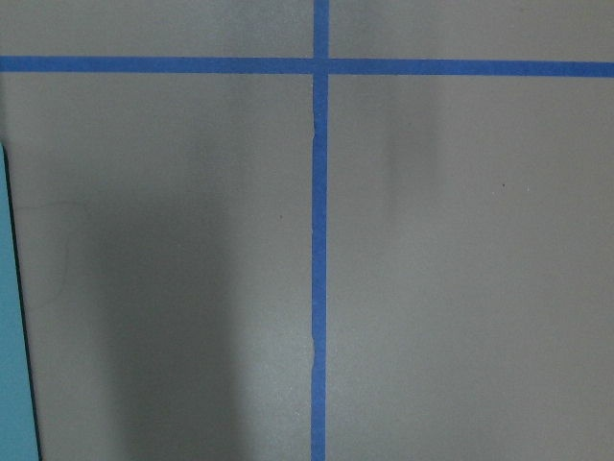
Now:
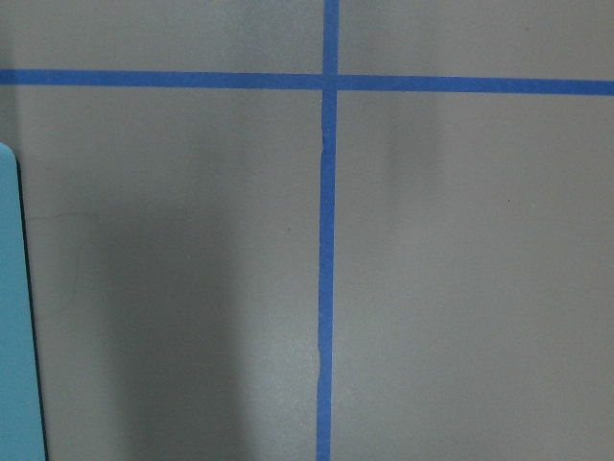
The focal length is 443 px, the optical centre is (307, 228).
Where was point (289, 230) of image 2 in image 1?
[281, 217]
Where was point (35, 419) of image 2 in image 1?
[27, 410]
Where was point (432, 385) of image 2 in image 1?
[427, 372]
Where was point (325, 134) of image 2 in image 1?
[317, 119]
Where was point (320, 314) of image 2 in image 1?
[314, 302]
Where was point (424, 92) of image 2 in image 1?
[417, 75]
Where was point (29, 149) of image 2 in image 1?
[16, 137]
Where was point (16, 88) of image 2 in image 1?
[2, 75]
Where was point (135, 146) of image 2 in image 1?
[124, 133]
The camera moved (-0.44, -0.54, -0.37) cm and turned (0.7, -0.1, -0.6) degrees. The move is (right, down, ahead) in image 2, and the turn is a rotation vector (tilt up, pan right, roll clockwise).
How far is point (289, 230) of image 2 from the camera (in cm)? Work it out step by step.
In image 1: (281, 217)
Lens distortion: small
With the camera's turn undone = (281, 217) rotated by (-0.7, 0.1, 0.6) degrees = (282, 222)
Parallax in y = 222 - 230 = -8 px, too small to triangulate
Estimated depth ~ 30.5 cm
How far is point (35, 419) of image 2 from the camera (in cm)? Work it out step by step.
In image 1: (27, 410)
Lens distortion: small
With the camera's turn undone = (27, 410) rotated by (-0.7, 0.1, 0.6) degrees = (25, 413)
Parallax in x = 25 - 35 = -10 px
Pixels from centre = 25 - 307 = -282 px
Depth = (focal length * move right - pixels from centre * move ahead) / parallax = (443 * (-0.44) - (-282) * (-0.37)) / (-10) = (-194.92 - 104.34) / (-10) = -299.26 / (-10) = 29.9 cm
